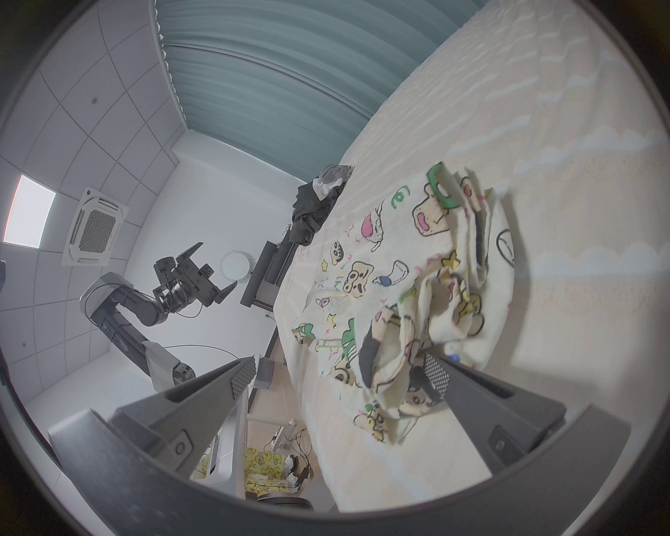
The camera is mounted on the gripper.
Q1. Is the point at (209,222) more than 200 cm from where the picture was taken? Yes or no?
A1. Yes.

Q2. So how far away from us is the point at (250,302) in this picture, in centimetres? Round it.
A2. About 253 cm.

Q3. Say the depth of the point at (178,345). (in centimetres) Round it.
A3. About 216 cm.

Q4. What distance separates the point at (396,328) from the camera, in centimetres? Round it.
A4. About 10 cm.

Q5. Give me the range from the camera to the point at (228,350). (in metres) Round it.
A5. About 2.54 m.

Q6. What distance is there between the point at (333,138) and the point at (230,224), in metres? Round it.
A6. About 1.96 m.

